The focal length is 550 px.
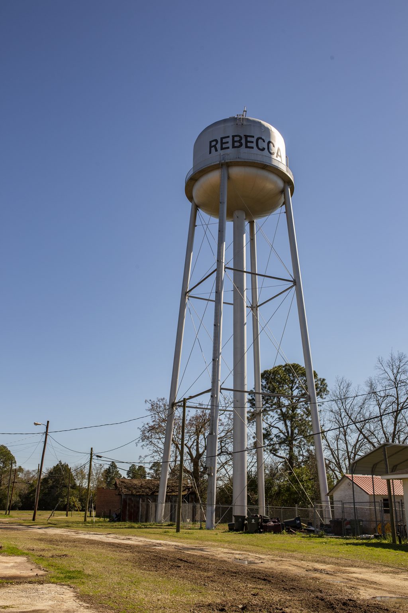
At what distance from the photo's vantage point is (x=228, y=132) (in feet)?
87.4

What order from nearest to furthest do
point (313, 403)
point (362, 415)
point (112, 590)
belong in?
point (112, 590) < point (313, 403) < point (362, 415)

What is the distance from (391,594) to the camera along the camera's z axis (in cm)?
860

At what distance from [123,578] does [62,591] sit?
146cm

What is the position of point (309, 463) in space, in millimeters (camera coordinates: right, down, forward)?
(8492, 12665, 44031)

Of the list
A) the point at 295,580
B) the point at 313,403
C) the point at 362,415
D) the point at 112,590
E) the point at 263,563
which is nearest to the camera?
the point at 112,590

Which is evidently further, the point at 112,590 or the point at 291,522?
the point at 291,522

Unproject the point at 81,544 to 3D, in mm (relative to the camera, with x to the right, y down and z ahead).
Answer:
(-3517, 6834, 15688)

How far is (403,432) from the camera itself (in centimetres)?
3962

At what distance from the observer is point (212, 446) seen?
76.3 ft

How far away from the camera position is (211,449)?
23.3 m

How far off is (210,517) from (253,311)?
1054cm

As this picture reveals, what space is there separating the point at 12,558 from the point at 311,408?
15132 mm

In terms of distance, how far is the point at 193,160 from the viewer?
1096 inches

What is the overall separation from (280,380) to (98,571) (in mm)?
35144

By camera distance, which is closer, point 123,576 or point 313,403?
point 123,576

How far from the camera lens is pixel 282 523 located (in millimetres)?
25344

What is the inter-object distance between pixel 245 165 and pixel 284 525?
16.7 m

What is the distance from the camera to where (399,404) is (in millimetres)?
38375

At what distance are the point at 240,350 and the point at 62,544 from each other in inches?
497

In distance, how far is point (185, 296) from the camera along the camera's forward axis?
27.3m

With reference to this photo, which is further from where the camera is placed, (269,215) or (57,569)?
(269,215)

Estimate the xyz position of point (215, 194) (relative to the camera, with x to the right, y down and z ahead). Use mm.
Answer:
(568, -5612, 27344)
